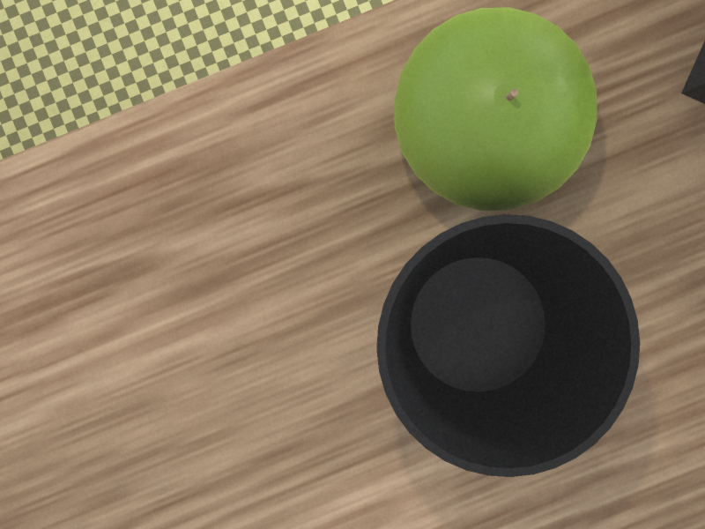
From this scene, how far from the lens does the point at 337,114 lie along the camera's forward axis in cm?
40.0

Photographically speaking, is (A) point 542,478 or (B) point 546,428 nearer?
(B) point 546,428

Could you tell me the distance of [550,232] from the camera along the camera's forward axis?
12.68 inches

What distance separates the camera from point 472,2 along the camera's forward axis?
0.398m

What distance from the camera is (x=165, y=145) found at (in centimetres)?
40.0

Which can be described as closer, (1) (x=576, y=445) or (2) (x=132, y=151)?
(1) (x=576, y=445)

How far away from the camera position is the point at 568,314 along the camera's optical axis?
372mm

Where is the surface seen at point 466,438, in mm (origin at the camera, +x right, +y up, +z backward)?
(42, -63, -344)

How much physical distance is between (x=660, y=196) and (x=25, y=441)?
0.951 feet

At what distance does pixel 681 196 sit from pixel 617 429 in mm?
103

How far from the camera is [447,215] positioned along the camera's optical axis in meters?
0.401

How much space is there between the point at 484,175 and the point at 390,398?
0.087m

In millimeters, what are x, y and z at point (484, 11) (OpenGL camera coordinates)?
(48, 93, -346)

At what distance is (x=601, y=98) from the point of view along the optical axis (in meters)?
0.400

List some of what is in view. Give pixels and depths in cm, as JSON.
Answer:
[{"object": "cup", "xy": [508, 346], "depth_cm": 39.9}]

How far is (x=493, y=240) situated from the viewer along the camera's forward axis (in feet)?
1.162

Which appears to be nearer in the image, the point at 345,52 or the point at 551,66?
the point at 551,66

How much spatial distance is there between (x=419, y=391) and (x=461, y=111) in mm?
106
